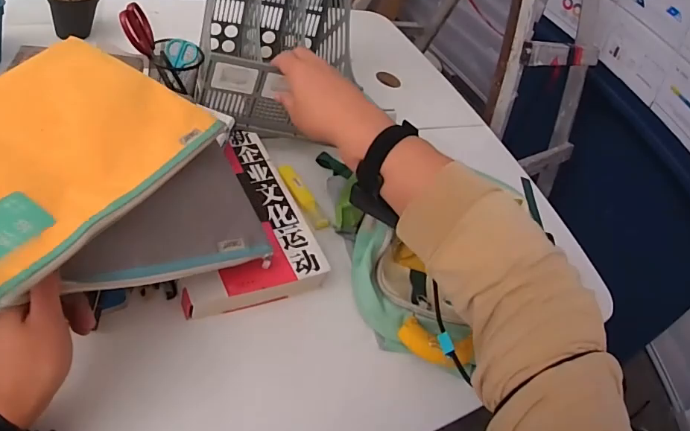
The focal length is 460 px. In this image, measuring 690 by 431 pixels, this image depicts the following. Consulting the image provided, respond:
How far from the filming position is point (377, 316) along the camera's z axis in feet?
1.800

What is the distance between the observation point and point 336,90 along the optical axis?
488 mm

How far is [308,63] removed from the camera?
51.9 centimetres

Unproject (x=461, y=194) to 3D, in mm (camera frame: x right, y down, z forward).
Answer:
(107, -15, 411)

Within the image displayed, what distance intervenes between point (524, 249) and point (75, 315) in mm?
386

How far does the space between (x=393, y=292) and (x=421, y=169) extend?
185 mm

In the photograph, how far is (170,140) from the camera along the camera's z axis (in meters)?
0.423

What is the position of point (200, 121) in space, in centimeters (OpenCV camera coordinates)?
(-15.5, -10.1, 46.7)

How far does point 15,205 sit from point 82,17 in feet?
1.986

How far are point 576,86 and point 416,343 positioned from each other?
112.8 centimetres

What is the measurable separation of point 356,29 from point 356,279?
0.734 metres

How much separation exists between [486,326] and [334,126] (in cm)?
25.6

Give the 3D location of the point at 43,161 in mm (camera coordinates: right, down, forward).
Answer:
(-259, -40, 333)

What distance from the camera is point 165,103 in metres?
0.460

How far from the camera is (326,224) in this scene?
0.631m

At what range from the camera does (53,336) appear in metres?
0.288

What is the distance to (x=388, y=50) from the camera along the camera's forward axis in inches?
41.69

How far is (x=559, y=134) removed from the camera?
1404mm
